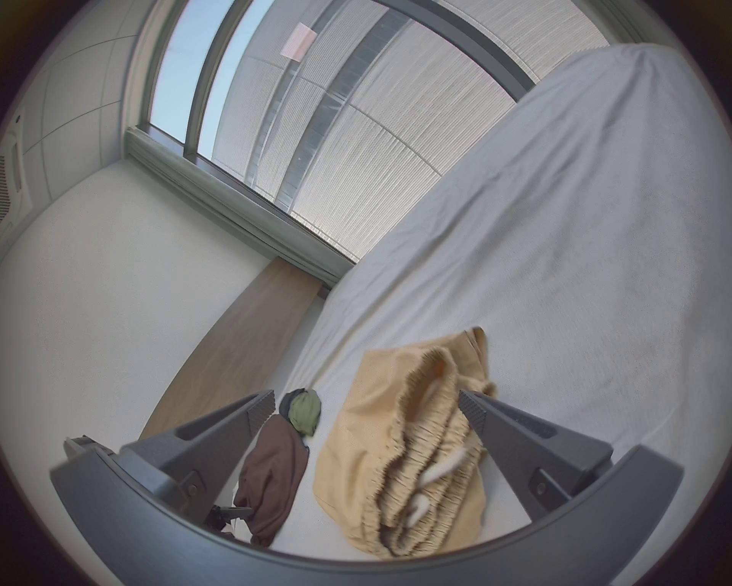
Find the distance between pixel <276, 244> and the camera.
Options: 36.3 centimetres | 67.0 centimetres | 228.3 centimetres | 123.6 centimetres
123.6 centimetres
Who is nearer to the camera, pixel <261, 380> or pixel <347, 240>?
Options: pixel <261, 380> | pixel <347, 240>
pixel <261, 380>
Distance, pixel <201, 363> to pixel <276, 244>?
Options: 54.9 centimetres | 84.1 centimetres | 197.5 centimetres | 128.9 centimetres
84.1 centimetres
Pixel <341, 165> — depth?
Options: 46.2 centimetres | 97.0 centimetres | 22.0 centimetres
97.0 centimetres
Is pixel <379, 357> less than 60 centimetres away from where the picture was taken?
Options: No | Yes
Yes
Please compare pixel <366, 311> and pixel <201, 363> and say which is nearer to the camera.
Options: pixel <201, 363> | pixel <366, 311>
pixel <366, 311>
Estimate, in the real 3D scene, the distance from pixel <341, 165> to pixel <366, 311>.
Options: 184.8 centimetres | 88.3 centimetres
88.3 centimetres
